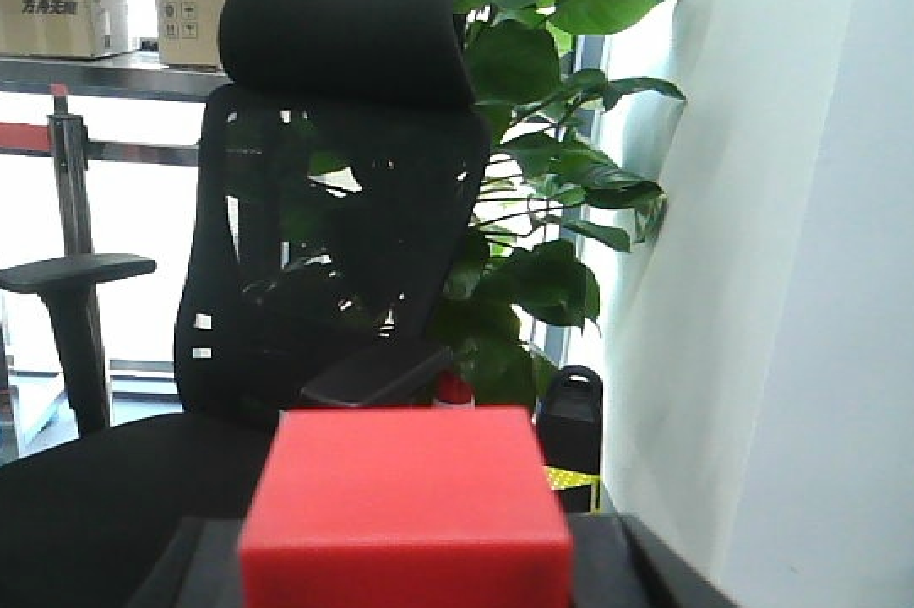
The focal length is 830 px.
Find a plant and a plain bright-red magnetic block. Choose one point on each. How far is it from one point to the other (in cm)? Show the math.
Plant: pixel (509, 242), depth ≈ 152.2 cm
Plain bright-red magnetic block: pixel (408, 542), depth ≈ 7.6 cm
Offset across the image ≈ 28.6 cm
Depth offset = 152.2 - 7.6 = 144.6 cm
Straight-line distance = √(offset across the image² + depth offset²) = √(28.6² + 144.6²) = 147.4 cm
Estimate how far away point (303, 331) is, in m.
1.213
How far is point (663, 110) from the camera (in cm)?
154.5
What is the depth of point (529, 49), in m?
1.212
